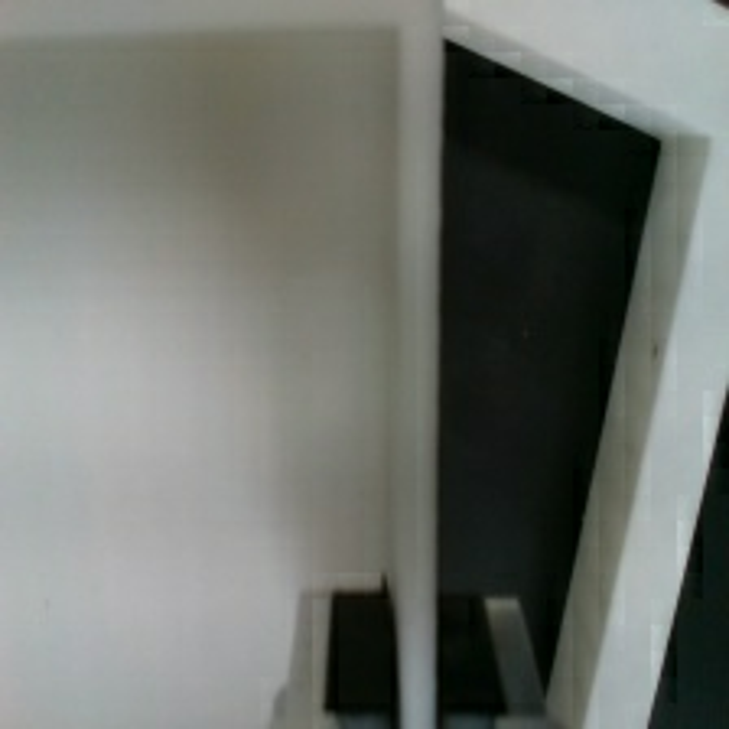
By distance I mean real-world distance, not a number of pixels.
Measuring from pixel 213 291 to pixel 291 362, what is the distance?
2.2cm

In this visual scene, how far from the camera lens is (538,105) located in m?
0.180

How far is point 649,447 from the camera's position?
0.161 m

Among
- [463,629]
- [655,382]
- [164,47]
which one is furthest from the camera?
[655,382]

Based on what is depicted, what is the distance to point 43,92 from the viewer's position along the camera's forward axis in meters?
0.127

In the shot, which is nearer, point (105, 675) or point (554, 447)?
point (105, 675)

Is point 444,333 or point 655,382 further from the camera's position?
point 444,333

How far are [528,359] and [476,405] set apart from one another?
0.069 feet

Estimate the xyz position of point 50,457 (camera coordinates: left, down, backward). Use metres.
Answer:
(0.084, 0.015, -0.136)

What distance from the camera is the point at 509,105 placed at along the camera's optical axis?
0.591 ft

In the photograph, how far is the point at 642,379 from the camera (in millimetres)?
169

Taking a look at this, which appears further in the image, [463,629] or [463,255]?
[463,255]

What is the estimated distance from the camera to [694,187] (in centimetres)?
15.5

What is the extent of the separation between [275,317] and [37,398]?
6.3 centimetres

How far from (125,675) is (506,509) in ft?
0.435

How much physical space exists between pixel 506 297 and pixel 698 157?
6.3 cm

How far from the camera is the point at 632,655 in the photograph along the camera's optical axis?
17.0 cm

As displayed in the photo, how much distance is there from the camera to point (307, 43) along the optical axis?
12.7 cm

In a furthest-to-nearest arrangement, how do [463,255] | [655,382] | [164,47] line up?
1. [463,255]
2. [655,382]
3. [164,47]

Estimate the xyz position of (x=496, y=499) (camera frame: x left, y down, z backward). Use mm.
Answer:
(-48, 30, -197)

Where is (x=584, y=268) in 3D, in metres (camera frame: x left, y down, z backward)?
(-0.077, -0.018, -0.185)

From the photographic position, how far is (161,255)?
0.428ft
